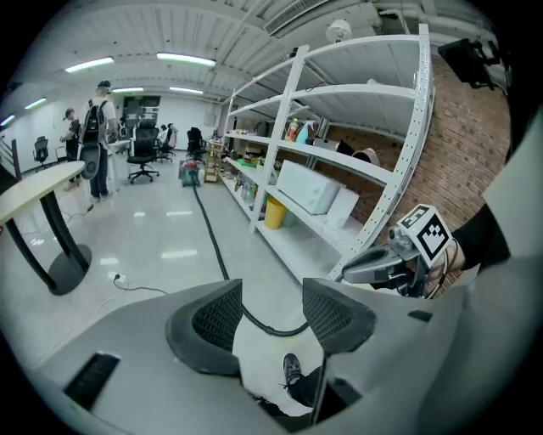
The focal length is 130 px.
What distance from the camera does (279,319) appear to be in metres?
0.77

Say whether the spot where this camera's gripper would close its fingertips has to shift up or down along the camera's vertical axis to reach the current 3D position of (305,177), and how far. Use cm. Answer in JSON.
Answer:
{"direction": "up", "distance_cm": 32.2}

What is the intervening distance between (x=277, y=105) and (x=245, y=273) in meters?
1.79

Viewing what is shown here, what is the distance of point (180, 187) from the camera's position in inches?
80.34

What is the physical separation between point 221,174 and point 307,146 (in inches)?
93.96

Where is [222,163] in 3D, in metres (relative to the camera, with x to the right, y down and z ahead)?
(-1.134, -1.184, 2.681)

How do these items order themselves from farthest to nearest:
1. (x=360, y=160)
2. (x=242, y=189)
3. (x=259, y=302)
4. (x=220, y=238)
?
(x=242, y=189), (x=220, y=238), (x=259, y=302), (x=360, y=160)

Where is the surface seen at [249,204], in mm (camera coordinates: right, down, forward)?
(-330, -161, 1743)

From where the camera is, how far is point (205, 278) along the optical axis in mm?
885

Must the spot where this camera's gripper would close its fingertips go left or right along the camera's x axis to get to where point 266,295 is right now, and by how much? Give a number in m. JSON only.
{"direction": "left", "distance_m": 0.057}

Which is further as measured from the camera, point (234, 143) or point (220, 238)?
point (234, 143)

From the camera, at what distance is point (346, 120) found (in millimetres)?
998

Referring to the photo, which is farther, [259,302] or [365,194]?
[365,194]

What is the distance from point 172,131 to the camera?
285.2cm

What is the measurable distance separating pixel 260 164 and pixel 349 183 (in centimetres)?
117.2

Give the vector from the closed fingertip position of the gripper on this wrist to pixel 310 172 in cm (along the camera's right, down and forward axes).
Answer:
(24.8, -35.7, 73.6)

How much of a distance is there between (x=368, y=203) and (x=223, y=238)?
1.52 meters

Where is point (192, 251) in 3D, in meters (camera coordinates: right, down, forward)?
(-0.744, 0.323, 1.052)

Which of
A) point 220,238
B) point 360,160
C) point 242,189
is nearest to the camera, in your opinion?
point 360,160

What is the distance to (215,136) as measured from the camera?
4528 millimetres

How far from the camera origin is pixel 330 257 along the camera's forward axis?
4.052 ft

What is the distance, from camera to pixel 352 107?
70.9 cm

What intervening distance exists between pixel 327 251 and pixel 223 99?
722.9 cm

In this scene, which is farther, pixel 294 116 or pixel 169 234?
pixel 294 116

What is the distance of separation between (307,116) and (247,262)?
1.79 metres

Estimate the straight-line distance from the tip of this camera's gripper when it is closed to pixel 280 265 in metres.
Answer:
1.20

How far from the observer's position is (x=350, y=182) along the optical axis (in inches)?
47.11
